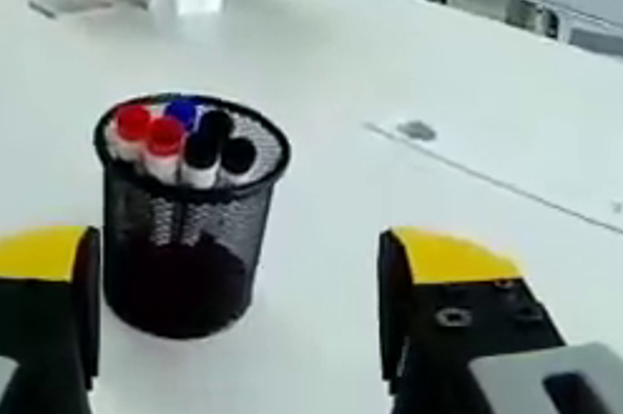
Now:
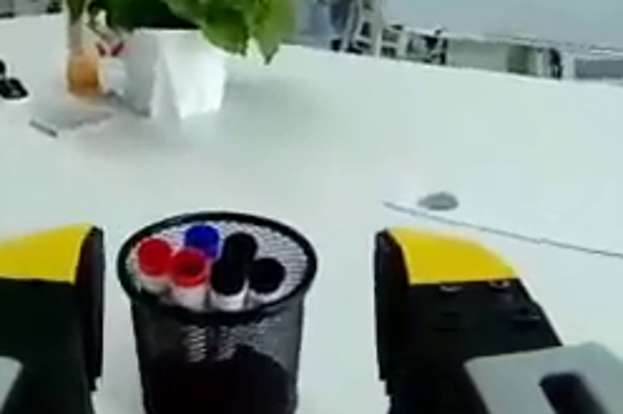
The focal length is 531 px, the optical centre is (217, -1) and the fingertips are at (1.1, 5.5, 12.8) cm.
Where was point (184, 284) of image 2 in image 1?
[158, 153]
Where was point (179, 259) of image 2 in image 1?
[156, 127]
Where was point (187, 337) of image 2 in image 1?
[154, 211]
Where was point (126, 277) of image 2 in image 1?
[103, 144]
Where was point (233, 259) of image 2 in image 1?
[208, 134]
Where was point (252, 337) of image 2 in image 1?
[218, 221]
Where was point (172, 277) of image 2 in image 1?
[146, 144]
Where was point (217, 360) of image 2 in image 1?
[182, 244]
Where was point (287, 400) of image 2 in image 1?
[246, 288]
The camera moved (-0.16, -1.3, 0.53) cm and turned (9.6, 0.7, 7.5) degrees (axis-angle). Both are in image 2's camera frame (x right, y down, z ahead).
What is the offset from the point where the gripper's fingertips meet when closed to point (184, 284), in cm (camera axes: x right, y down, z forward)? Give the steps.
Same point in image 1: (158, 153)
Lens distortion: too large to triangulate
Estimated depth ≈ 17.1 cm
Right of the camera ≈ -1.2 cm
Down from the camera ≈ 10.3 cm
From the fingertips = (right, down, depth) − fingertips = (-1.2, 10.3, 17.1) − (1.1, 5.5, 12.8) = (-2.3, 4.8, 4.3) cm
Would the fingertips close on that exact spot? no
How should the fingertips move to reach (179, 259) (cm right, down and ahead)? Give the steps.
Same point in image 1: (156, 127)
Lens distortion: too large to triangulate
Estimated depth ≈ 17.6 cm
Right of the camera ≈ -1.4 cm
Down from the camera ≈ 9.5 cm
From the fingertips = (right, down, depth) − fingertips = (-1.4, 9.5, 17.6) − (1.1, 5.5, 12.8) = (-2.5, 4.0, 4.8) cm
Would the fingertips close on that exact spot? no
